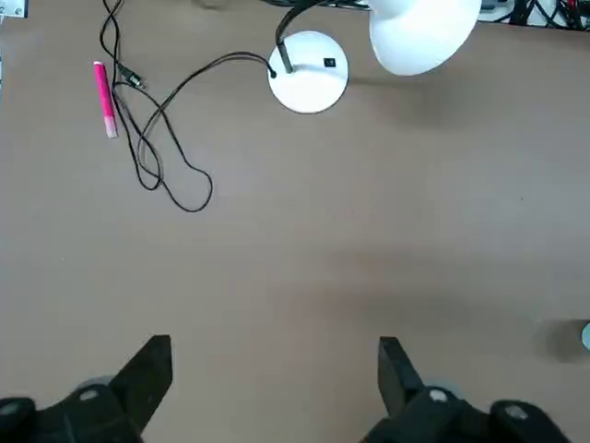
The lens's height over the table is 25.3 in.
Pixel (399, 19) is 11.5 in above the table.
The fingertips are 19.3 in off the table.
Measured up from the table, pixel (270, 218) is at 0.0 in.
